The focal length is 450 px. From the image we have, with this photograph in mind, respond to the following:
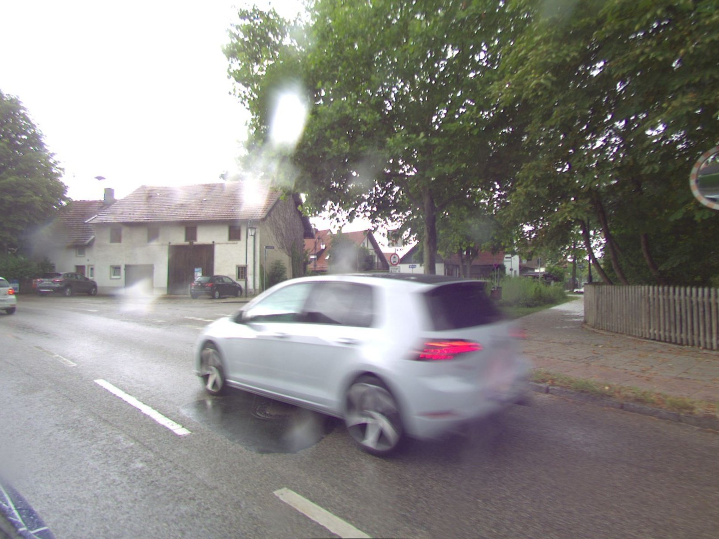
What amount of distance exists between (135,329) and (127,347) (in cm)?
386

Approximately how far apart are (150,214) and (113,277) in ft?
17.7

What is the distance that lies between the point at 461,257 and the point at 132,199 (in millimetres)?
29562

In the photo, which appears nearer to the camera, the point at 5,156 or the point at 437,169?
the point at 437,169

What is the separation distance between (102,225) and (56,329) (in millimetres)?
22516

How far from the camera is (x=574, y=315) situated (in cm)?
289

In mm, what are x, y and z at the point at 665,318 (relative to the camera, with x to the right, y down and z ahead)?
(5526, 855, 8118)

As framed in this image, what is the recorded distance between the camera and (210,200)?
34.7 meters

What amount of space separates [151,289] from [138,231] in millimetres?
4330

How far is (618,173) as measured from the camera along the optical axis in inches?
294

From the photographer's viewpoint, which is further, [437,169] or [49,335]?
[49,335]

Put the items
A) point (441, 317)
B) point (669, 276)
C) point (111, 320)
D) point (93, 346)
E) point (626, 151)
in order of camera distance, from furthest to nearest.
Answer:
point (111, 320) > point (669, 276) > point (93, 346) > point (626, 151) > point (441, 317)

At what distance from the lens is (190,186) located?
125ft

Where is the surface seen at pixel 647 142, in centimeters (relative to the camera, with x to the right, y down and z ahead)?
(410, -176, 639)

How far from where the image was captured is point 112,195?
38.8 meters

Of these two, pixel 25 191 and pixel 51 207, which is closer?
pixel 25 191

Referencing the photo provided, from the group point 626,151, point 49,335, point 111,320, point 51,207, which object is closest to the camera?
point 626,151

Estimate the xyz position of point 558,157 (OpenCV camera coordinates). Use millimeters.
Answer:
(3801, -2078, 8564)

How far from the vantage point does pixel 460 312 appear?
3.23 m

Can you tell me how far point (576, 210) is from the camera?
8.02 meters

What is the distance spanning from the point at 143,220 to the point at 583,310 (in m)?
34.3

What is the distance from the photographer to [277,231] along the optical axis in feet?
113

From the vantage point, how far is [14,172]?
98.1ft
